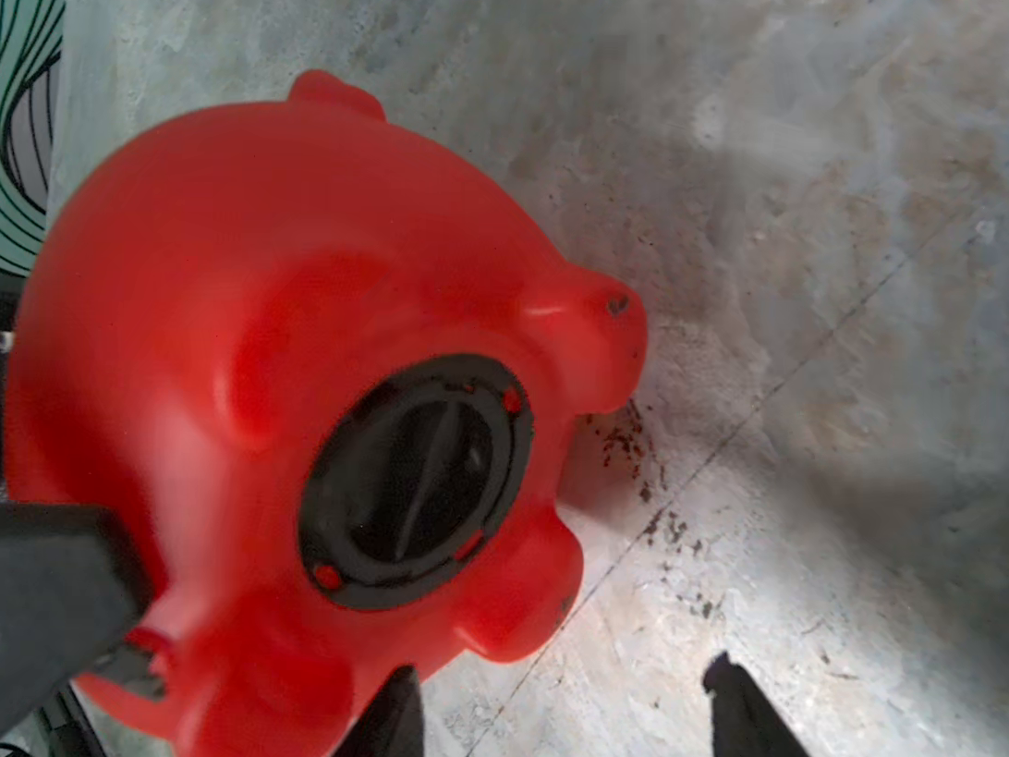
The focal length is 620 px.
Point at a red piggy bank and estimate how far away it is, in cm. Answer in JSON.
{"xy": [312, 358], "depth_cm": 8.1}
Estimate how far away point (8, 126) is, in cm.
45.3
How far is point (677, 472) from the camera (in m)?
0.140
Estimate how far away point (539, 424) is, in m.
0.114
